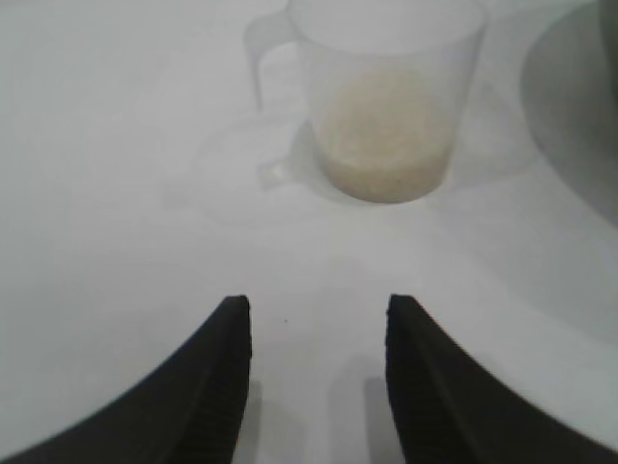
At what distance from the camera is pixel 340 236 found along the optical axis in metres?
0.202

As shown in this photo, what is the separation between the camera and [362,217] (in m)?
0.207

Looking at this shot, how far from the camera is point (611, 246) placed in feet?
0.611

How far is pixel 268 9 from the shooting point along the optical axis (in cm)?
31.1

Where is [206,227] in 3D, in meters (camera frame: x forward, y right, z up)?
(0.212, -0.043, 0.002)

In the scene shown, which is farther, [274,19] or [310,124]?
[274,19]

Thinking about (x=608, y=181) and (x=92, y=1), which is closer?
(x=608, y=181)

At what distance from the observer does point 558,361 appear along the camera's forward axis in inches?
6.45

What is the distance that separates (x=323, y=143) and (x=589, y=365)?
0.406 ft

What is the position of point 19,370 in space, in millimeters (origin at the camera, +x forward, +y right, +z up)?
(182, -101, -49)

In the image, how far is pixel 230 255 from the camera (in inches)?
7.96

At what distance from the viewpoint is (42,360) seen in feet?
0.601

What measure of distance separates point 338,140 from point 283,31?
0.437 feet

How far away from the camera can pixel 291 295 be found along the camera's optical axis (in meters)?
0.189

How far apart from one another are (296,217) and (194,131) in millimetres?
77

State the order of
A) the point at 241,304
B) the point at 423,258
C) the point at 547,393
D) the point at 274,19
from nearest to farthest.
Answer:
the point at 241,304 < the point at 547,393 < the point at 423,258 < the point at 274,19

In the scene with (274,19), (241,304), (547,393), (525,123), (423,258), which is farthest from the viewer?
(274,19)

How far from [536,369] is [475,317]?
0.025 metres

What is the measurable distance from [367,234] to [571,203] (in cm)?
8.2

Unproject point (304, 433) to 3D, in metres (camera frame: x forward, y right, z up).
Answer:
(0.159, -0.001, -0.062)

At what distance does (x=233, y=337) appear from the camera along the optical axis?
3.88 inches

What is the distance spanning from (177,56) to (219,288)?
0.160 m

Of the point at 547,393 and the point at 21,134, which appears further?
the point at 21,134
